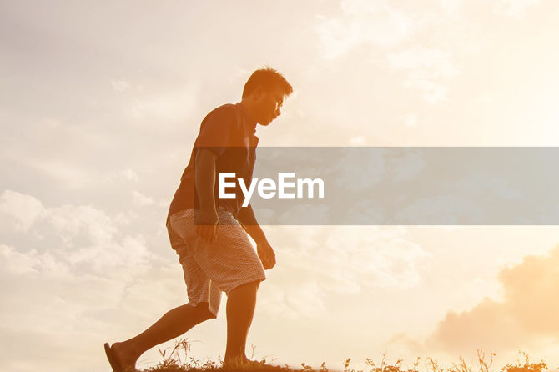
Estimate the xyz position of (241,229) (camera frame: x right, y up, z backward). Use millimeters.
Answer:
(-344, -417, -6108)

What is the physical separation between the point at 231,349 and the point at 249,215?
4.78 ft

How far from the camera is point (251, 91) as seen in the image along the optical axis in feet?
21.3

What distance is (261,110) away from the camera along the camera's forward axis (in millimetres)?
6471

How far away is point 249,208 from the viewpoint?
6653 mm

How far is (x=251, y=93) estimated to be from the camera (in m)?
6.49

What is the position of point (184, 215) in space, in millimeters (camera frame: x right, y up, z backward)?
(-879, -282, -6164)

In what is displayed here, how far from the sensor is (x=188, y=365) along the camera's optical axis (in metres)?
5.68

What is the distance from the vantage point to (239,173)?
626 cm

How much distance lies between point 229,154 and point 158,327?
172 cm

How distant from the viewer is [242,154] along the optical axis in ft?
20.5

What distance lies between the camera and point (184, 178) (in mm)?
6316

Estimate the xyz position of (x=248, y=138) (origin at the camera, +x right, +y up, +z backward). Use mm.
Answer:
(-292, 473, -6333)

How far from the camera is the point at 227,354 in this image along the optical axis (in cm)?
581
